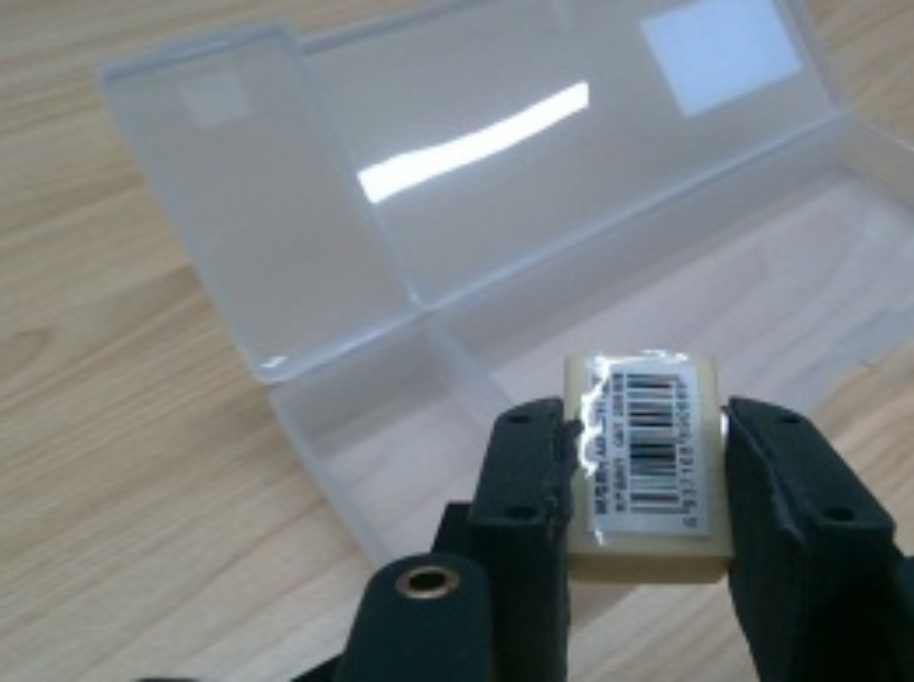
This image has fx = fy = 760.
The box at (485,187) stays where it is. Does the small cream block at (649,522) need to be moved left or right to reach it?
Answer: left
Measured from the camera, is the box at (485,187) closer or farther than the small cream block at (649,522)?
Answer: farther
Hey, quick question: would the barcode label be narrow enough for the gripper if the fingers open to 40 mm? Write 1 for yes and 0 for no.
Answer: 1
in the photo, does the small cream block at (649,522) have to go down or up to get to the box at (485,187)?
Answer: up
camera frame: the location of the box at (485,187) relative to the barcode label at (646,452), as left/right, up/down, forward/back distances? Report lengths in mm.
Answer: left 33 mm, up 65 mm, forward 93 mm
